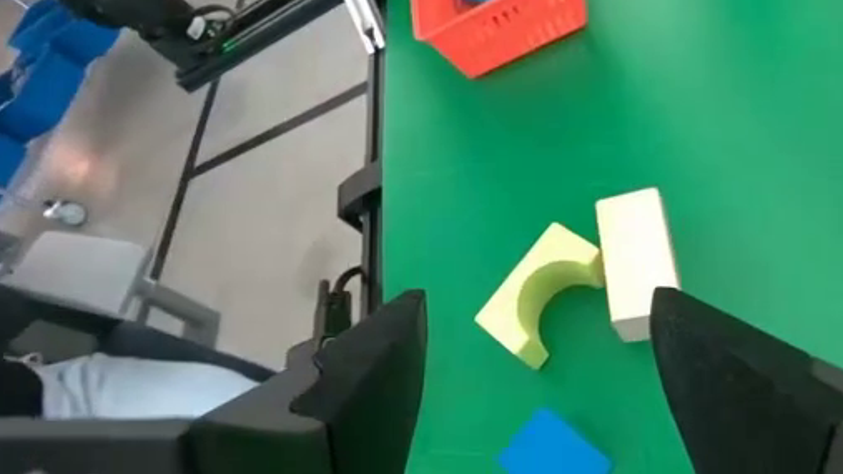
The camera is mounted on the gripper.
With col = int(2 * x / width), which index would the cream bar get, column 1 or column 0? column 1
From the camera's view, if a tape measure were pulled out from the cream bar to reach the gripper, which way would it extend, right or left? left
